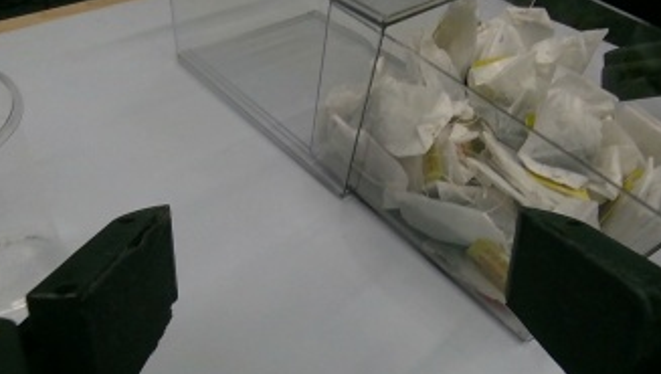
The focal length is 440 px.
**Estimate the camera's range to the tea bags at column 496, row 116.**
23 centimeters

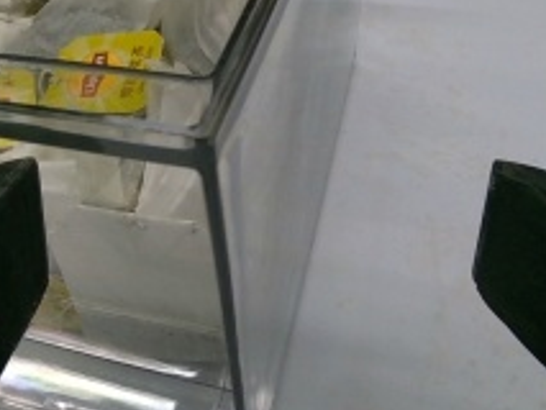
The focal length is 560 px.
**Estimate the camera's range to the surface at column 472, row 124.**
23 centimeters

